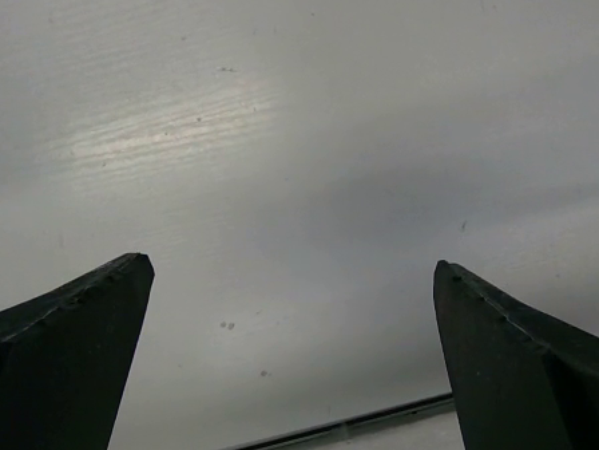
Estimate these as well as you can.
the spot at pixel (137, 58) range from camera (mm): 313
depth at the spot at pixel (361, 173) (mm): 328
depth to the spot at pixel (2, 184) (mm): 323
the spot at pixel (451, 303) camera depth (mm): 131
the spot at pixel (211, 374) depth (from camera) (mm): 348
